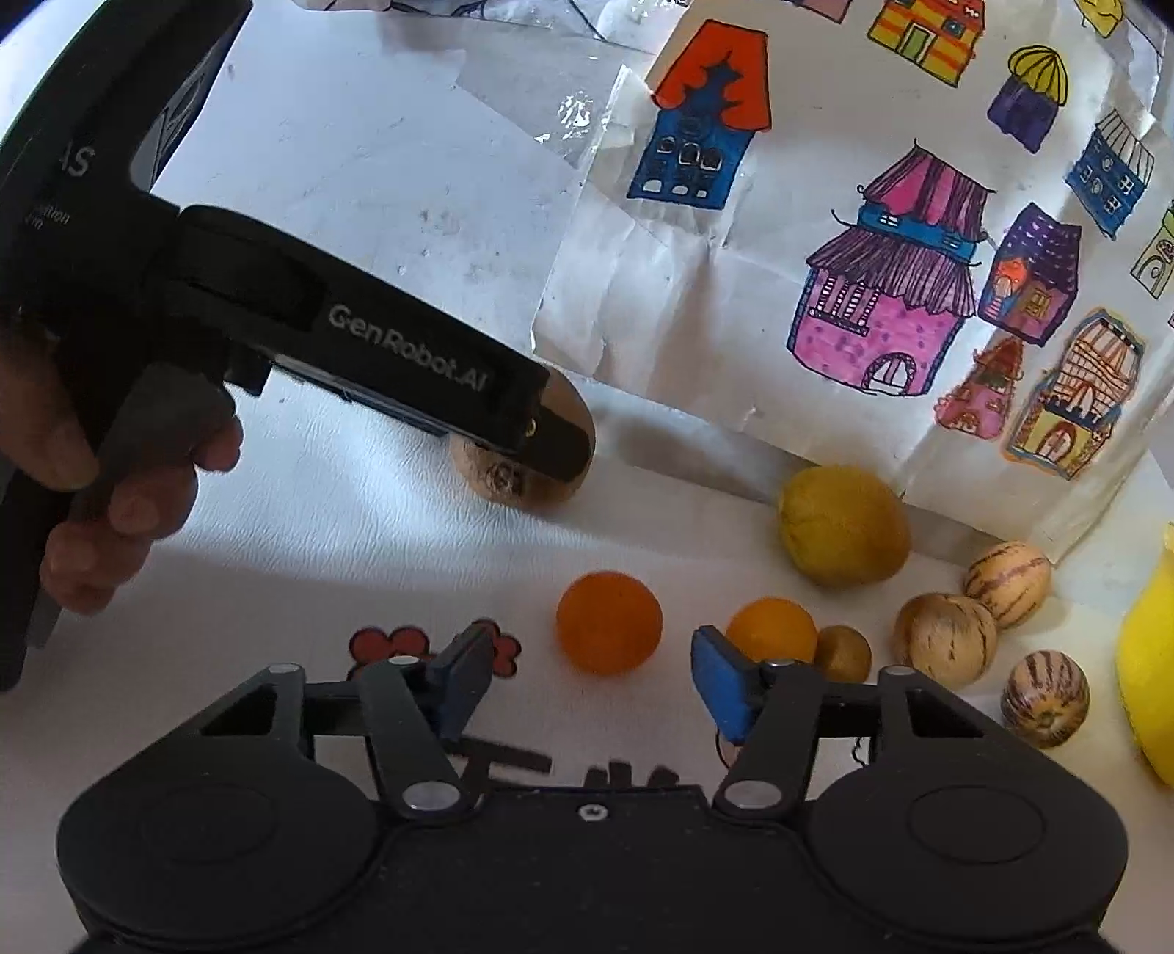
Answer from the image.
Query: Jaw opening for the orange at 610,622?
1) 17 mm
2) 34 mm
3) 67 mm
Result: 2
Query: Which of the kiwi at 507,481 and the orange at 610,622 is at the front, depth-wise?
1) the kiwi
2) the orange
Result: 2
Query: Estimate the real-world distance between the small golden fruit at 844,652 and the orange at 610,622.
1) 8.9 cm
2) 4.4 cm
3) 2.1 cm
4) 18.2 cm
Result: 1
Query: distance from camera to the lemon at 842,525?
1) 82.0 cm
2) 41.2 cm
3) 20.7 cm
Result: 3
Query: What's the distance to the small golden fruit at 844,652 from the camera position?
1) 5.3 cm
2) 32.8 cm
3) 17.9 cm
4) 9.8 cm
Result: 3
